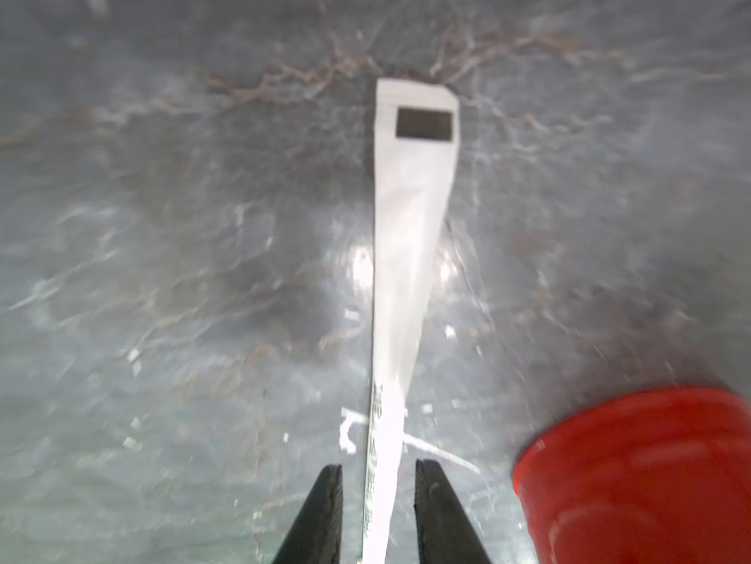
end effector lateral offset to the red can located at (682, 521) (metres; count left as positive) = -0.081
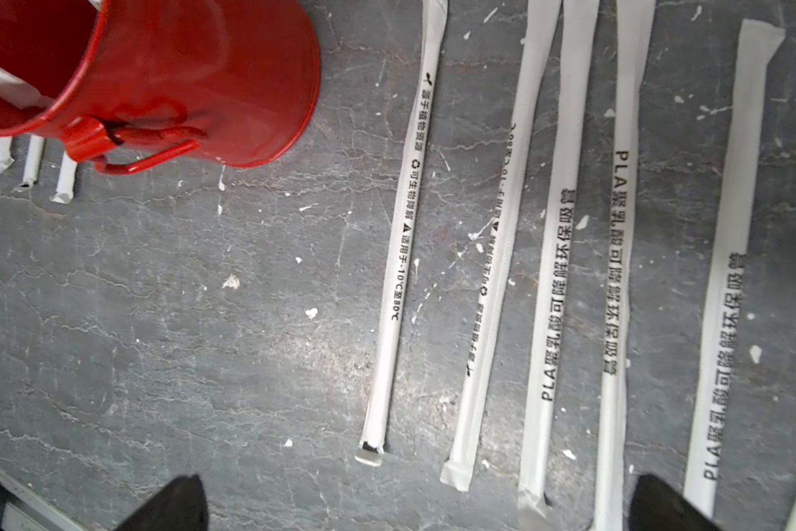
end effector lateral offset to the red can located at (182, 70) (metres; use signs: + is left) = +0.082
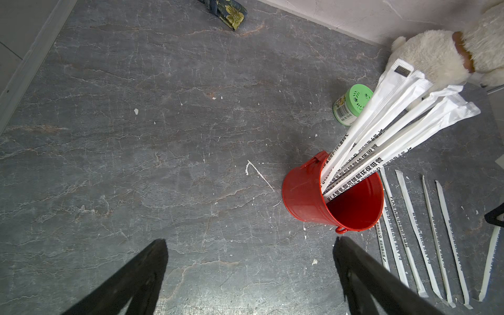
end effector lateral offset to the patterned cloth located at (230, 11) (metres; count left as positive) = +0.044
